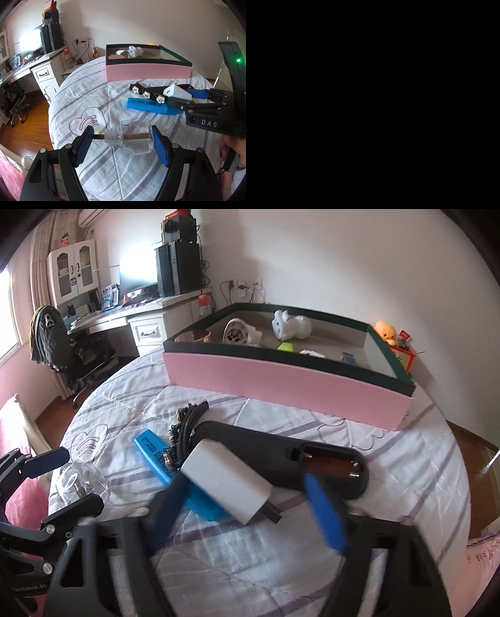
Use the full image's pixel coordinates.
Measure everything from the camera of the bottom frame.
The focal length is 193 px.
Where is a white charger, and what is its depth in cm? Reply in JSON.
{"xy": [228, 482], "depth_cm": 9.8}
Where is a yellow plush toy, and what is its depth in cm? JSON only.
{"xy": [385, 332], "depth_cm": 79.2}
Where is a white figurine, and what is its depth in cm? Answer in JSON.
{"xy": [291, 328], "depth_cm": 29.1}
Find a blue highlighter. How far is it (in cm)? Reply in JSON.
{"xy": [156, 457], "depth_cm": 13.8}
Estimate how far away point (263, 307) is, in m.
0.336
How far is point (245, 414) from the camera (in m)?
0.189
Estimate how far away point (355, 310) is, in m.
0.939
